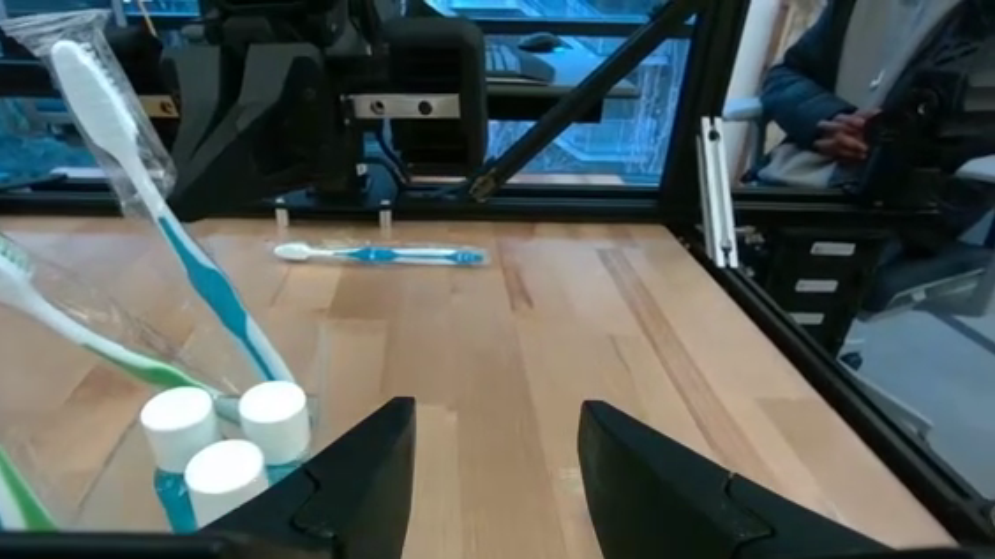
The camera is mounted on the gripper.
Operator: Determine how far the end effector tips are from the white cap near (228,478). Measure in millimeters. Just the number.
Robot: 95
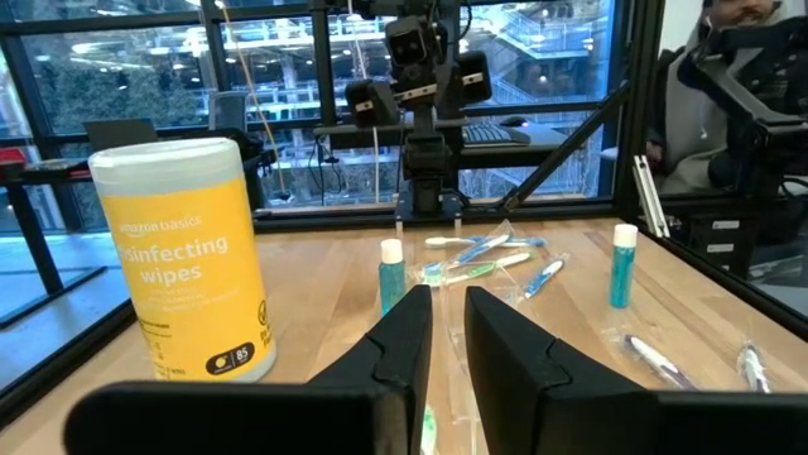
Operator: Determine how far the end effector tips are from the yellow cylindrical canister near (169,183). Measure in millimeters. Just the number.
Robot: 261
